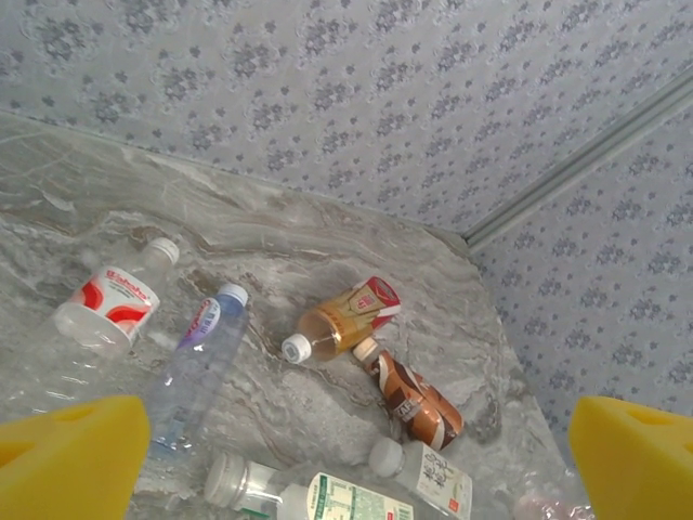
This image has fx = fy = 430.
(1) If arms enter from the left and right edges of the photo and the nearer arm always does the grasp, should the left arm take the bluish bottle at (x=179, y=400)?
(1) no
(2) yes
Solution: (2)
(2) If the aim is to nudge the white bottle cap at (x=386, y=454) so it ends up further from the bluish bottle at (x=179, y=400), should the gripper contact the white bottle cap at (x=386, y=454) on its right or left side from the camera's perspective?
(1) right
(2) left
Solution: (2)
